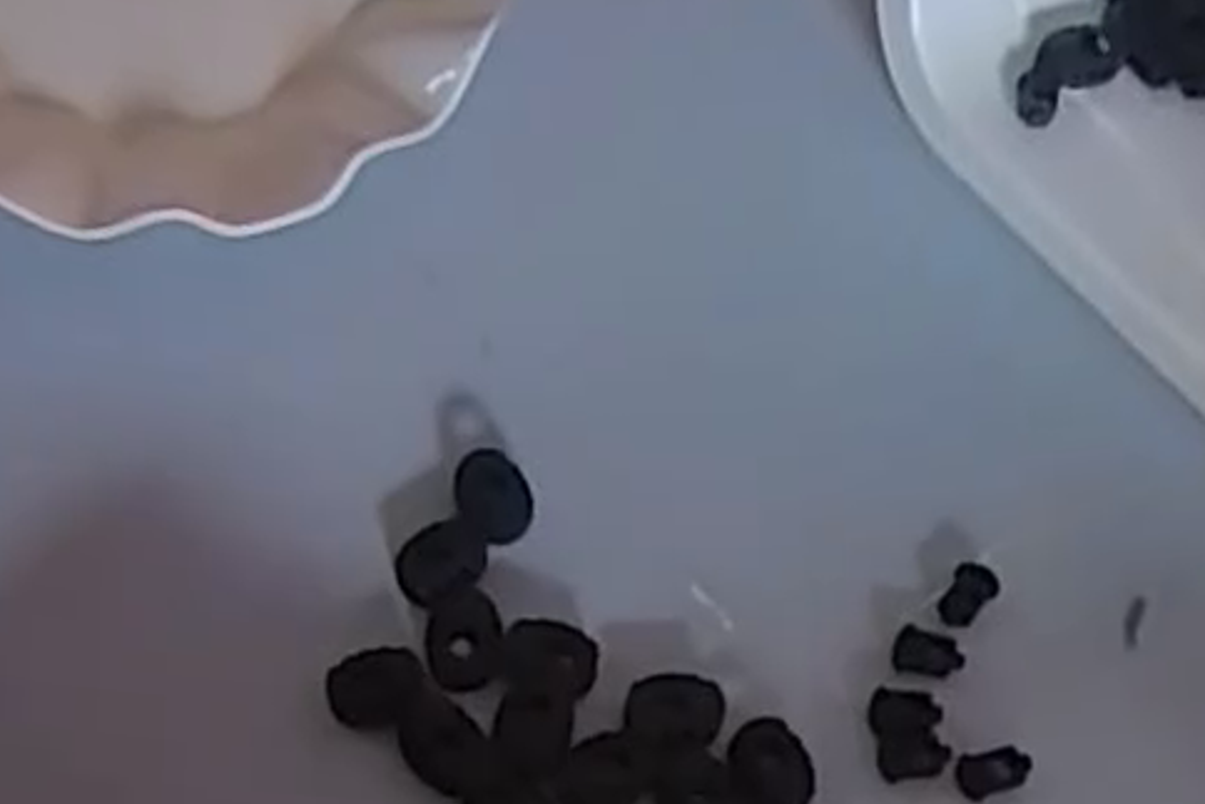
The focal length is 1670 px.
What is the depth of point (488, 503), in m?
0.391
